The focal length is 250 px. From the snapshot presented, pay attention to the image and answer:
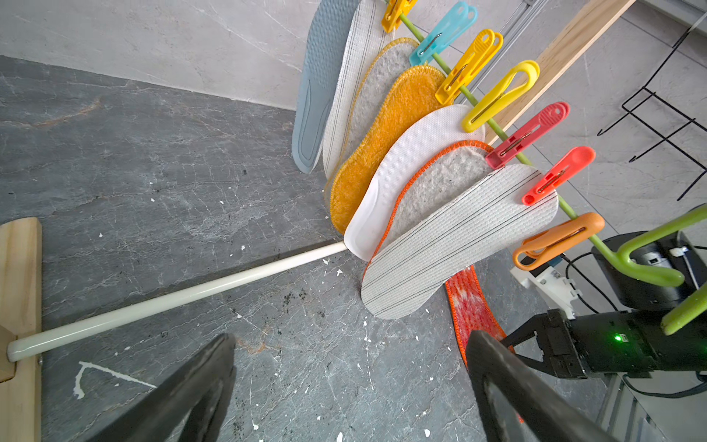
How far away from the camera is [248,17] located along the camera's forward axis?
0.398 metres

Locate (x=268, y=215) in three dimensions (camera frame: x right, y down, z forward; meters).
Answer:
(-0.121, 0.005, 0.356)

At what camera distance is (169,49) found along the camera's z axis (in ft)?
1.270

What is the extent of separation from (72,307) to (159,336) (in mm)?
71

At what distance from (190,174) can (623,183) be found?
0.807 m

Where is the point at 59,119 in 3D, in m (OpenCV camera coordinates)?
(-0.351, -0.102, 0.294)

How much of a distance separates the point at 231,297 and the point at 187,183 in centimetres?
15.7

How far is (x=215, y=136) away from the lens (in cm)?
39.1

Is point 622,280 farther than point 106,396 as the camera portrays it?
Yes

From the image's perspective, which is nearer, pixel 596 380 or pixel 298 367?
pixel 298 367

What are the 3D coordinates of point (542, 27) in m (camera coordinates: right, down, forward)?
(0.467, -0.423, 0.605)

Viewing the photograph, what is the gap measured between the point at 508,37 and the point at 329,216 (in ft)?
2.228

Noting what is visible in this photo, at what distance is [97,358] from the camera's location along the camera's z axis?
20.2 cm

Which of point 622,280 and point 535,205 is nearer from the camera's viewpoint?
point 535,205

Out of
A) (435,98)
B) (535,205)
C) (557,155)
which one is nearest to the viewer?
(535,205)

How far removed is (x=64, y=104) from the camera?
30.8 cm

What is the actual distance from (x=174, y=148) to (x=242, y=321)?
24.5 centimetres

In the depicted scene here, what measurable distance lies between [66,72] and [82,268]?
0.281 m

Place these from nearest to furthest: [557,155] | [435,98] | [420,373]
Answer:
[435,98] → [420,373] → [557,155]

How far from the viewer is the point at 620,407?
47.7 cm

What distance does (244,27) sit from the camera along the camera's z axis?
0.408 metres

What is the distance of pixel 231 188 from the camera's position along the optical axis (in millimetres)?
352

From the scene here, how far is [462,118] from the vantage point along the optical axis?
205 mm
